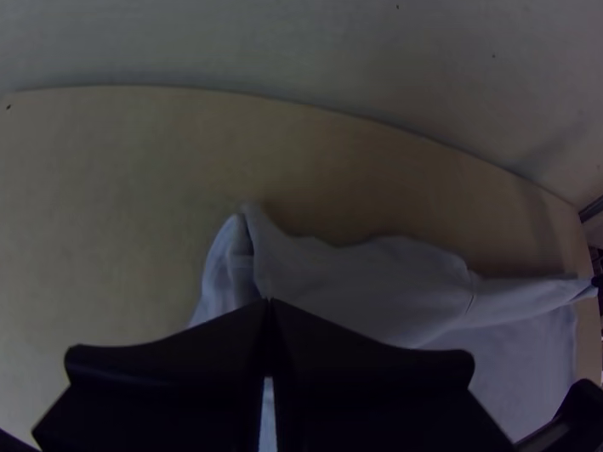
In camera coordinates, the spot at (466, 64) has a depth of 267 mm.
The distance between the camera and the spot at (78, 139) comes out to 212 mm.
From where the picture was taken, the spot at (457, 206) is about 339 mm away.
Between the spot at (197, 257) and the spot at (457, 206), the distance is 311 mm.
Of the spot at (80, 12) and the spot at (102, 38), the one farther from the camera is the spot at (102, 38).
